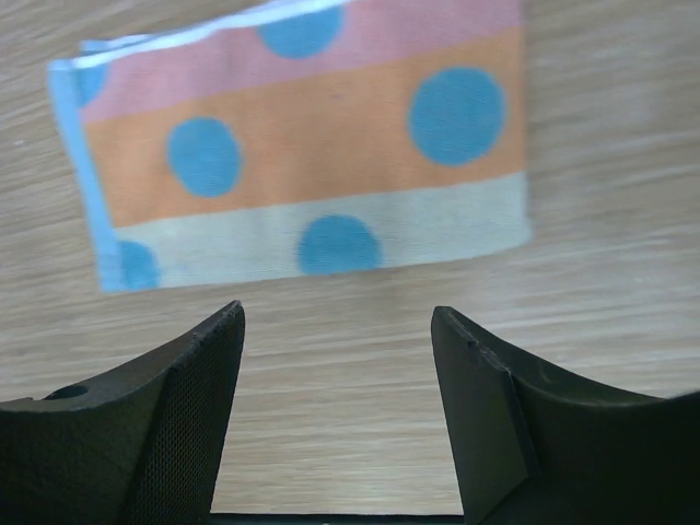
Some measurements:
Query: Tell me whether the jaws would still fall short of the light blue towel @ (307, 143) once pushed 6.5 cm along their axis.
Result: Yes.
Query: Compared with the jaws, is the light blue towel on the left or the right? Tell me briefly.
Result: Left, that's it.
